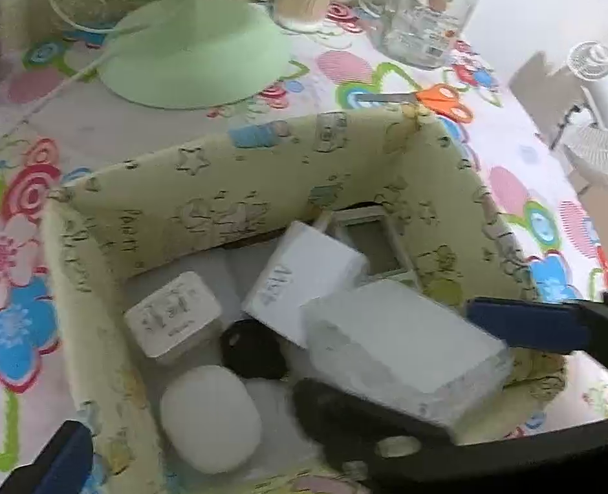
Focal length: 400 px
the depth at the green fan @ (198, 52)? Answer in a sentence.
I'd estimate 30 cm.
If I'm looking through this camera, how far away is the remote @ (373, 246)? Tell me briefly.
Roughly 24 cm from the viewpoint.
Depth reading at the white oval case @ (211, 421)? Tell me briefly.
17 cm or so.
